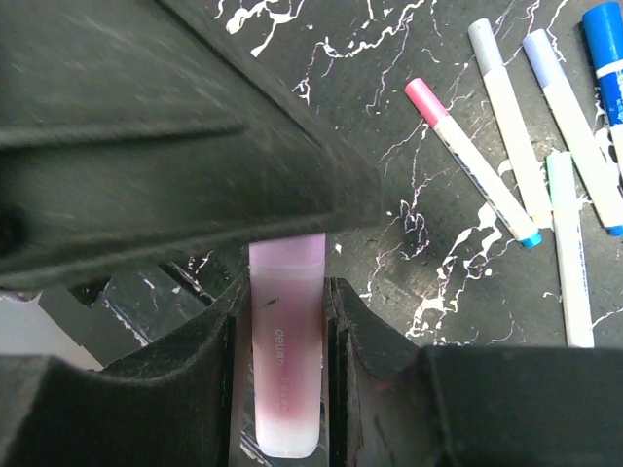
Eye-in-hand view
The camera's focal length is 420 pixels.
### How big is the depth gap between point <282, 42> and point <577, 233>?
57 millimeters

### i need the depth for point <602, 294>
241 millimeters

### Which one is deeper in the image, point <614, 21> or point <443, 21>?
point <443, 21>

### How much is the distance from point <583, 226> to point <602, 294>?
41 millimeters

